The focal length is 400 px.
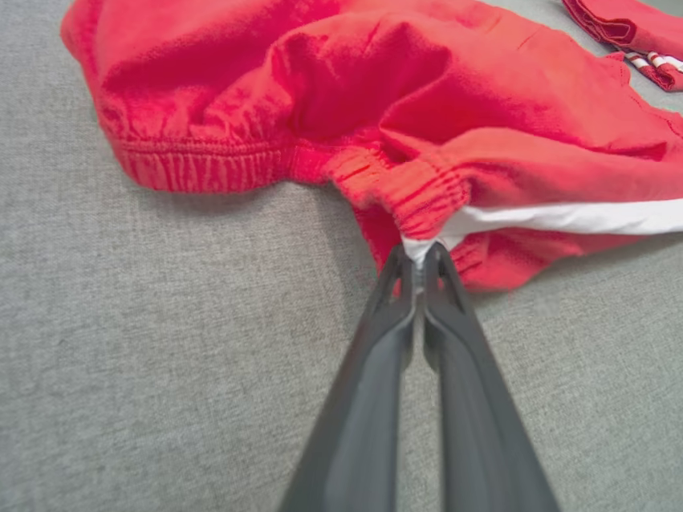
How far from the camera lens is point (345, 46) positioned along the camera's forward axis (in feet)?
0.413

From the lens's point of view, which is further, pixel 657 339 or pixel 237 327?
pixel 657 339

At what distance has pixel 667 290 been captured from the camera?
17.9cm

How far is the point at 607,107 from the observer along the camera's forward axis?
0.201 meters

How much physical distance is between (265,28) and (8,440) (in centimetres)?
14.1

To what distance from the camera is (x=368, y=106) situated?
14.1 centimetres

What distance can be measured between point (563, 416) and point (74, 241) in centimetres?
18.6

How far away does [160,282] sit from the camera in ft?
0.447

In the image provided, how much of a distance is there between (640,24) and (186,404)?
0.419 meters

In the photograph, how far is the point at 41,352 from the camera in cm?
12.2

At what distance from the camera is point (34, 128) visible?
6.09 inches

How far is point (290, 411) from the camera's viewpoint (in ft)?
0.418

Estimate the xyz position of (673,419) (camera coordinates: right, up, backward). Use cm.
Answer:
(15.1, -7.6, -15.7)

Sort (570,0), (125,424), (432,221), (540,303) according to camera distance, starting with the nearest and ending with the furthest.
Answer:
1. (432,221)
2. (125,424)
3. (540,303)
4. (570,0)

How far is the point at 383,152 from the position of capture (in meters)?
0.142

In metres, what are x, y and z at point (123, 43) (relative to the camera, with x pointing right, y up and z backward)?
(-0.069, 0.067, -0.128)

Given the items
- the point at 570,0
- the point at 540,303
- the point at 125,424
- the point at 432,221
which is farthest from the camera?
the point at 570,0

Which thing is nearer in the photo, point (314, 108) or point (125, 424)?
point (125, 424)

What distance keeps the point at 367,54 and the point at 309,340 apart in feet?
0.322

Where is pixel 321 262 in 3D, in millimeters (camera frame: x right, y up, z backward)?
(-7, -2, -149)

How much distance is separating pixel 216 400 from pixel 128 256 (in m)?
0.055

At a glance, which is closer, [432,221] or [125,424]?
[432,221]

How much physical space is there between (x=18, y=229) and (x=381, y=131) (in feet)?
0.402
